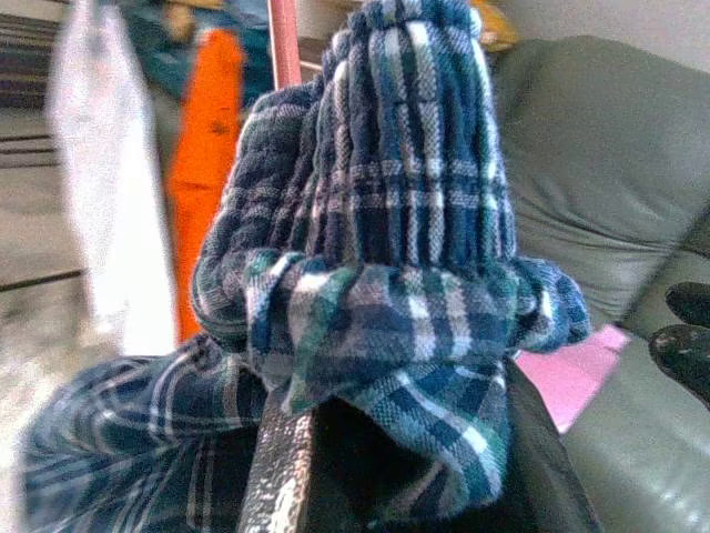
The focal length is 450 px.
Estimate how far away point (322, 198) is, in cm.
7.3
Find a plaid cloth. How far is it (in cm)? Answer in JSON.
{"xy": [407, 193], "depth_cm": 6.4}
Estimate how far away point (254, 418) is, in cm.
8.8
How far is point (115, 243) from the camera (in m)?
0.721
